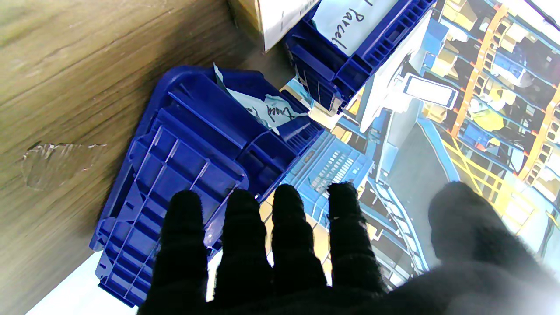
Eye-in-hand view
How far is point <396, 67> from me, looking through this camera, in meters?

Point <396, 67> sits 0.704 metres from the camera.

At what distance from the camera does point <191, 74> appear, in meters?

The distance between the camera and point <191, 74> comes out to 0.217 metres.

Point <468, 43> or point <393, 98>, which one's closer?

In the depth comparison of point <393, 98> and point <468, 43>, the closer one is point <393, 98>.

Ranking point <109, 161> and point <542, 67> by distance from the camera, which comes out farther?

Of point <109, 161> and point <542, 67>, the one sitting further away is point <542, 67>.

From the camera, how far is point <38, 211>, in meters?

Point <38, 211> has a depth from the camera of 0.213 metres.

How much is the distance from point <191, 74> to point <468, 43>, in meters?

The 3D distance between point <191, 74> and point <468, 43> comes to 0.979 metres.

